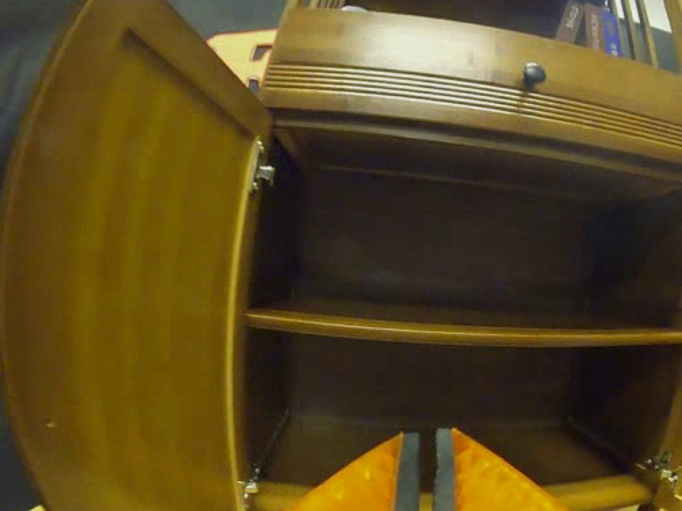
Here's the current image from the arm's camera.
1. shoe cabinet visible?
yes
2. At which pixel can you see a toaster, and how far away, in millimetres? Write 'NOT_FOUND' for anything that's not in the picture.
NOT_FOUND
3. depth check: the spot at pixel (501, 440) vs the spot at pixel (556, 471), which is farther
the spot at pixel (501, 440)
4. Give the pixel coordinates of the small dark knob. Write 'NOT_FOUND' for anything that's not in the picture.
(533, 75)
